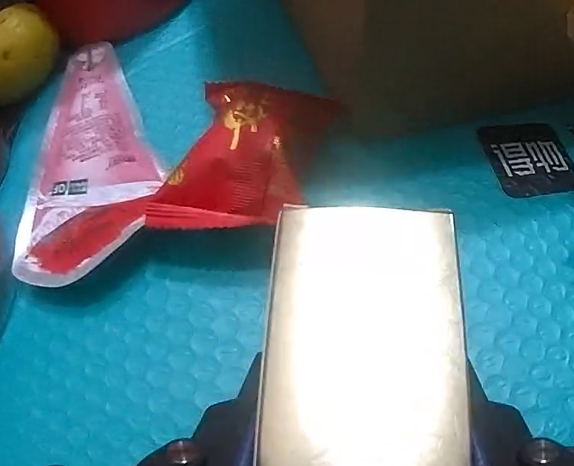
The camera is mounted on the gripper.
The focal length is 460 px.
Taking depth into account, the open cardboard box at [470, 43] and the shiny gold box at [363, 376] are 11.5 centimetres apart.
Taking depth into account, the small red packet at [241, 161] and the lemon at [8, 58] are 16.1 centimetres apart.
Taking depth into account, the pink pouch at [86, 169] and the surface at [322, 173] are 9.4 centimetres apart.
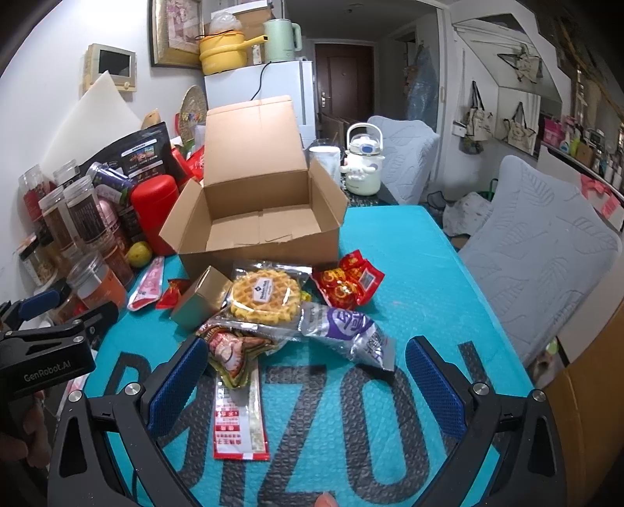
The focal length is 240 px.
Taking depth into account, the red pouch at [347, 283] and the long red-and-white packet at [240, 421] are 22.1 centimetres apart.
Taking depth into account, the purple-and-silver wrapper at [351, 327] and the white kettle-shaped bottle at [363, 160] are 45.8 centimetres apart.
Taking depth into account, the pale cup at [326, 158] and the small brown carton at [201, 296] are 46.2 centimetres apart.
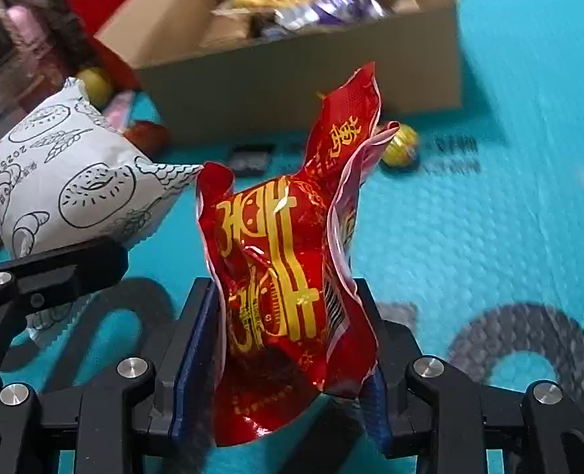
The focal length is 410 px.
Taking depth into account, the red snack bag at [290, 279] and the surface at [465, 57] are 29.9 centimetres apart.
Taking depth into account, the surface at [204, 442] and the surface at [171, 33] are 32.6 centimetres apart.
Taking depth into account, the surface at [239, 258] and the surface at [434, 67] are 20.9 centimetres apart.
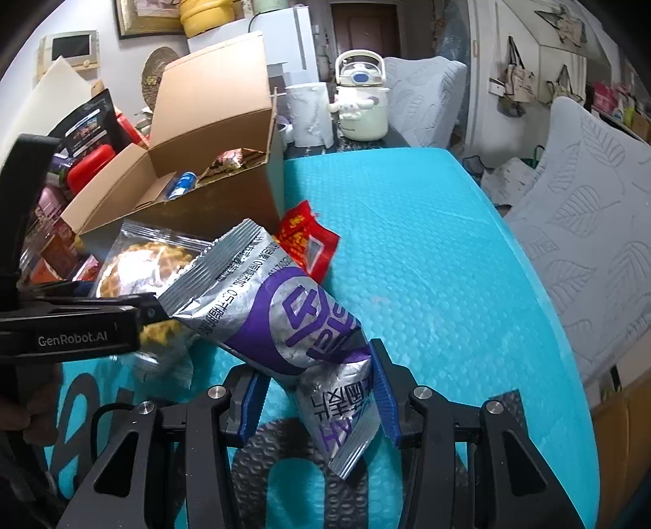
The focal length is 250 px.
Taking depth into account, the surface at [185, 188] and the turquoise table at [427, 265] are 33.7 centimetres apart.
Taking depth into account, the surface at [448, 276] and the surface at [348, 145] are 36.0 centimetres apart.
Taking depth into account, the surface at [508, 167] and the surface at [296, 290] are 165.9 centimetres apart.
